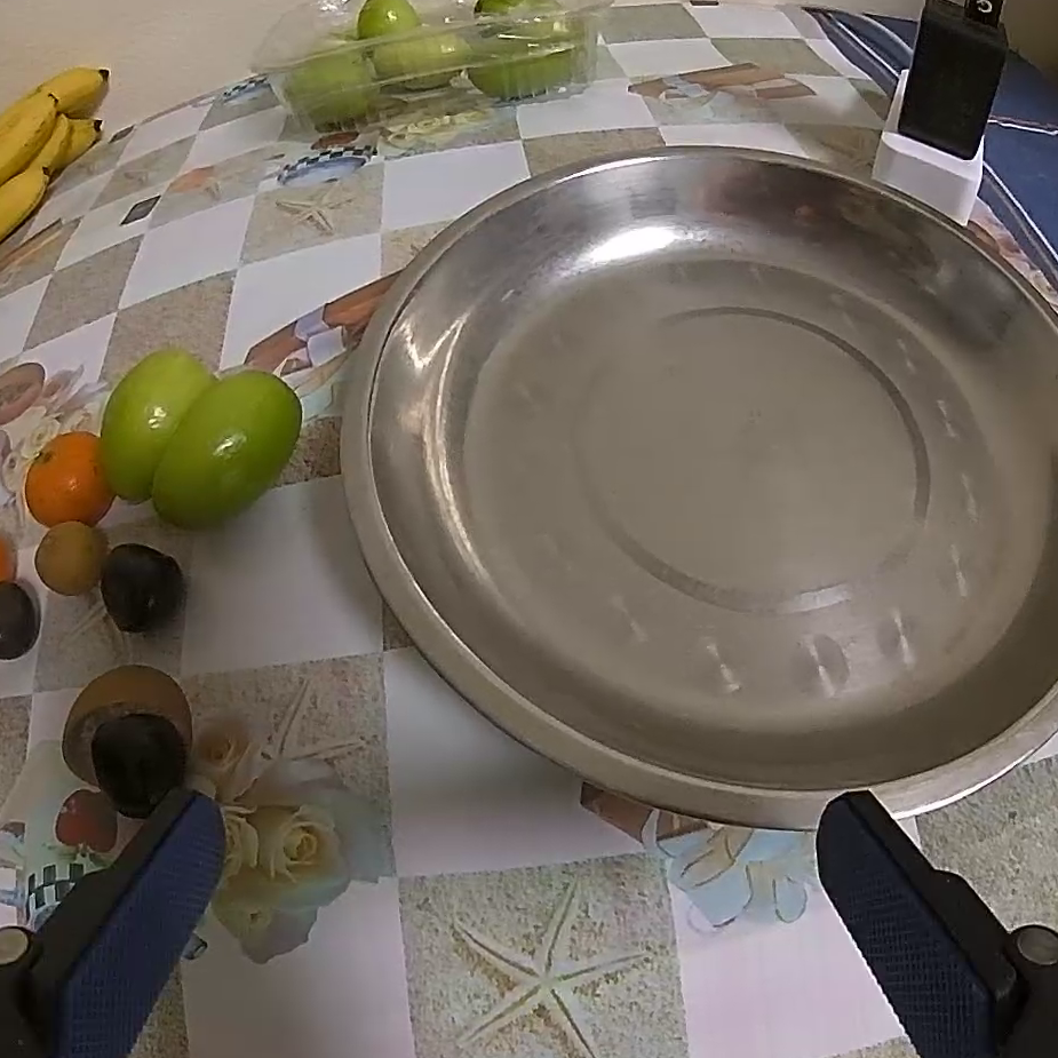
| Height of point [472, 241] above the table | 2.8 cm |
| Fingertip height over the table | 4.3 cm |
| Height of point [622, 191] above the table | 2.3 cm |
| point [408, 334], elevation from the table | 2.6 cm |
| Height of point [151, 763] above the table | 1.6 cm |
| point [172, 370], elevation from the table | 3.1 cm |
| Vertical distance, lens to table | 17.6 cm |
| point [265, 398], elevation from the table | 2.8 cm |
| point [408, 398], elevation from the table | 2.0 cm |
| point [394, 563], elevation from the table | 3.2 cm |
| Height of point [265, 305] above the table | 0.0 cm |
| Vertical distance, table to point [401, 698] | 0.0 cm |
